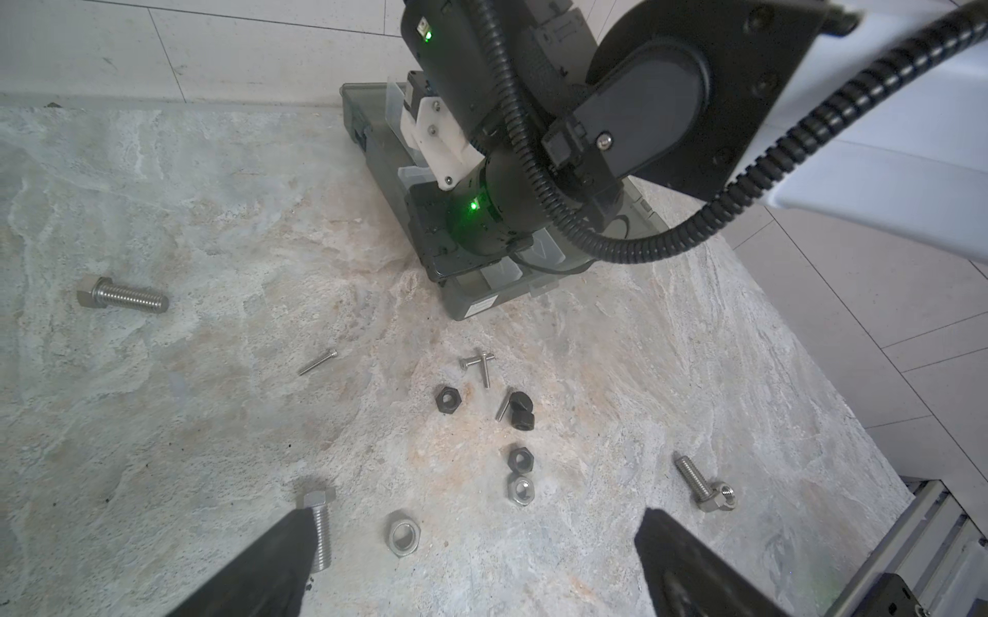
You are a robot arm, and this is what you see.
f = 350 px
Is the thick bolt at (98, 294) neither left of the centre nor in the exact middle of the photo?
no
If a scanner swept across the photo starting from its left edge, which would it reach first, the thick bolt at (98, 294) or the thin screw at (331, 354)?
the thick bolt
